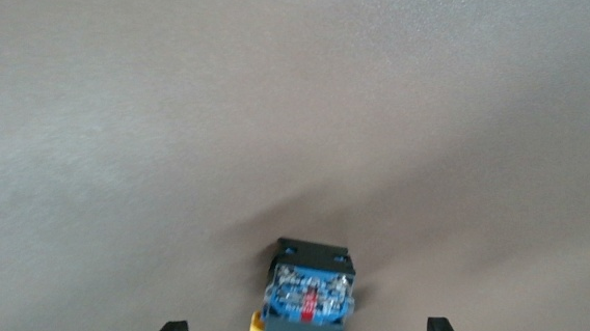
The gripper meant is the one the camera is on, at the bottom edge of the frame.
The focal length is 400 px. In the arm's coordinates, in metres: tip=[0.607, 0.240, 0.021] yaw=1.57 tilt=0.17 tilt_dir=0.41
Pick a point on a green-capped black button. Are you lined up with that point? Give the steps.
Green-capped black button: pixel (301, 323)
Going straight down, the gripper lands at: (310, 328)
Gap right in the picture: about -0.003 m
Gap up in the picture: about 0.003 m
Picture right, in the arm's axes = (cos(yaw), sin(yaw)) = (cos(1.57), sin(1.57)) = (0.001, 1.000)
Picture up, in the arm's axes = (-sin(yaw), cos(yaw)) = (-1.000, 0.001)
Move = gap right * picture right + gap up * picture up = -0.003 * (0.001, 1.000) + 0.003 * (-1.000, 0.001) = (-0.003, -0.003) m
Goal = tip + move = (0.607, 0.240) + (-0.003, -0.003) = (0.604, 0.237) m
Length of the move = sqrt((-0.003)^2 + (-0.003)^2) = 0.004 m
Lined up (within 0.02 m)? 0.004 < 0.02, so yes
